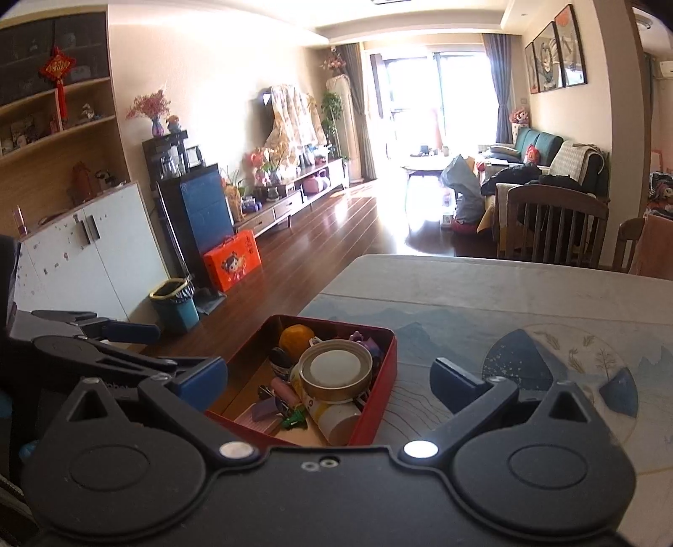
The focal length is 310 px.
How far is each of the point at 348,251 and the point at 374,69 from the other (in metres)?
3.428

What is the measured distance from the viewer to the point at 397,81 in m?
4.020

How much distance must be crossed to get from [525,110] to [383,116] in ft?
7.144

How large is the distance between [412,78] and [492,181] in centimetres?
304.7

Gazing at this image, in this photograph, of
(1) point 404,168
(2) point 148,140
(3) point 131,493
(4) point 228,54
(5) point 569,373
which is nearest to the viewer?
(3) point 131,493

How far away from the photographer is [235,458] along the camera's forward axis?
52 mm

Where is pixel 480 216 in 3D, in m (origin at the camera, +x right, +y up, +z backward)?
(1.173, 0.572, -2.235)

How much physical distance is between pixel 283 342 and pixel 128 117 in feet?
7.187

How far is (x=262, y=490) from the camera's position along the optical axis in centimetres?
4.5

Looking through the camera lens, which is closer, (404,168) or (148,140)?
(148,140)

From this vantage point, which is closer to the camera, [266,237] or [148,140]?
[148,140]

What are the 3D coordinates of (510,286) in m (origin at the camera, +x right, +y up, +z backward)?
(0.320, 0.003, -0.496)

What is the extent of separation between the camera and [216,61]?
7.266 ft

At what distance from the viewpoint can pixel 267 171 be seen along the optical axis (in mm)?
3074

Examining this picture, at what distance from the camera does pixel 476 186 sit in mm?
2212

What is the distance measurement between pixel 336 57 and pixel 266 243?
3.178m

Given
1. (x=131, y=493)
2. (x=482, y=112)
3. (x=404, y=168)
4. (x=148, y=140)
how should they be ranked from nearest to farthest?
1. (x=131, y=493)
2. (x=148, y=140)
3. (x=404, y=168)
4. (x=482, y=112)

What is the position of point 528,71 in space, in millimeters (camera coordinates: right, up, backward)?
(2516, 2763, -2667)

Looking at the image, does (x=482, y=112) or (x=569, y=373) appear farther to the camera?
(x=482, y=112)

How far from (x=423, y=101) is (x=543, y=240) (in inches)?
156.98

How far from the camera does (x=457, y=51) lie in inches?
128.96

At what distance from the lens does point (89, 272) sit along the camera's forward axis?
4.380 ft

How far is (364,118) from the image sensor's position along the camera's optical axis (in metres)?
4.191
